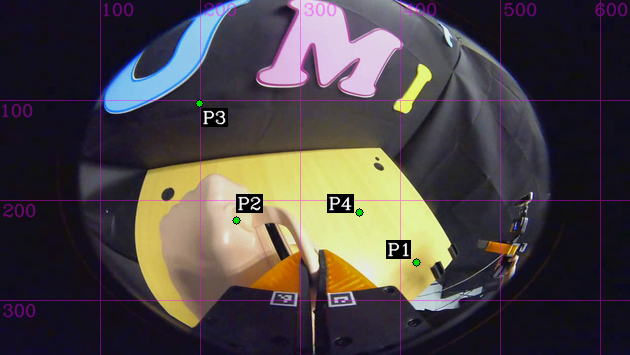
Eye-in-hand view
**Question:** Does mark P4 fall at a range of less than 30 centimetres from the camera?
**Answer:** no

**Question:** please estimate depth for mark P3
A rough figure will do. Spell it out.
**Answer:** twenty-two centimetres

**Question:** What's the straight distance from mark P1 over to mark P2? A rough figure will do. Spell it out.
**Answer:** fifty-nine centimetres

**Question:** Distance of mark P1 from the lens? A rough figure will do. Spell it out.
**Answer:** forty-two centimetres

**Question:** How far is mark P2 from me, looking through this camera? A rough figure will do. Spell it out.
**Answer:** thirteen centimetres

